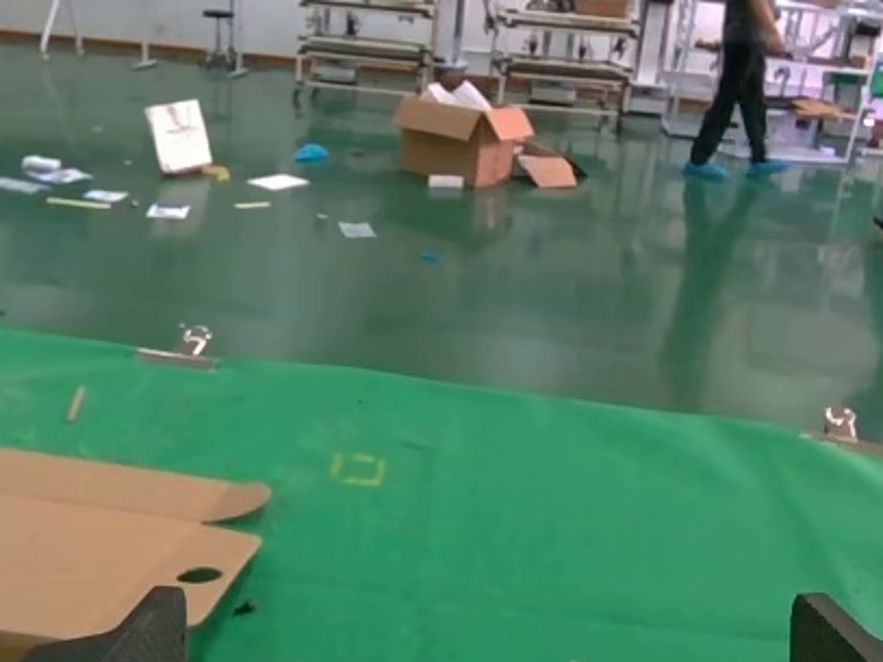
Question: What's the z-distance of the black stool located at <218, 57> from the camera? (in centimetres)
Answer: 581.6

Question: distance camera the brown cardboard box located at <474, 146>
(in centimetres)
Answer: 401.7

